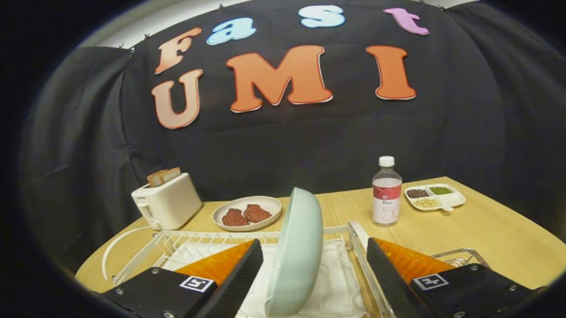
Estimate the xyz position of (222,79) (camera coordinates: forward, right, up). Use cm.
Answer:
(63.1, -21.3, 31.1)

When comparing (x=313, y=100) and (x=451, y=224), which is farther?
(x=313, y=100)

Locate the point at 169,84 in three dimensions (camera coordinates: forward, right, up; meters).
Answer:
(0.664, -0.452, 0.341)

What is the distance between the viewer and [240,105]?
2.114ft

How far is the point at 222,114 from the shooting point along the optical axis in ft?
2.17

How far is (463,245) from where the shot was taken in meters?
0.23

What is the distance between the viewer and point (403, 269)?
0.08 metres

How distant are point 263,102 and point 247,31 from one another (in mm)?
319

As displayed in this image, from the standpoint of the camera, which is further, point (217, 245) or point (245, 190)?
point (245, 190)

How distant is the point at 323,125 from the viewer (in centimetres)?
62.1

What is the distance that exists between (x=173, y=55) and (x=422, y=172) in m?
1.08

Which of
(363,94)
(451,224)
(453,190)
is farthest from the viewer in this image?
(363,94)

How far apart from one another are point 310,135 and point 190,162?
18.14 inches

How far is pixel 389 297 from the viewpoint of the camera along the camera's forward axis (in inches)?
2.85

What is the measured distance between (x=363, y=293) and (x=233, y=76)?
28.62 inches

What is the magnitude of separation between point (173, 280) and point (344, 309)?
8.98 inches

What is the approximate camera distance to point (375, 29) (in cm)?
50.6

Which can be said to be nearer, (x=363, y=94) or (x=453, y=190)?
(x=453, y=190)

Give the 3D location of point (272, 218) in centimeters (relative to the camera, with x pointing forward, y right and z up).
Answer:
(48.1, -2.9, -16.7)

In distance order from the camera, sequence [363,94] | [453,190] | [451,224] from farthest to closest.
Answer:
[363,94], [453,190], [451,224]

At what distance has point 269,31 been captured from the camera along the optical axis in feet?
1.85

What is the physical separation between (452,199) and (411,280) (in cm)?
51.9

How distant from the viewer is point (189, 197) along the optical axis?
60.4cm
